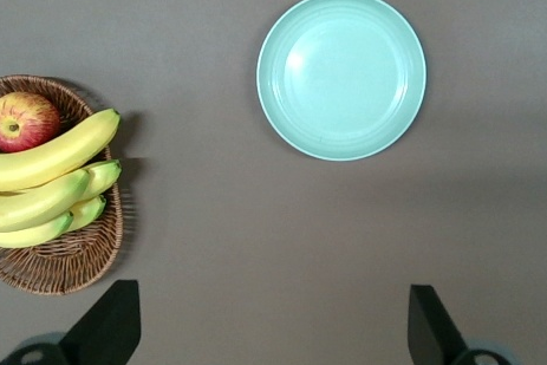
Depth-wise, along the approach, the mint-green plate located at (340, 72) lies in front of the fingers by 0.402 m.
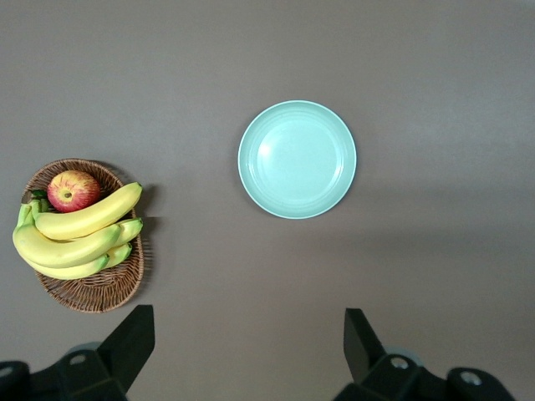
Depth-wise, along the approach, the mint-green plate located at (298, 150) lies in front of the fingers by 0.409 m.
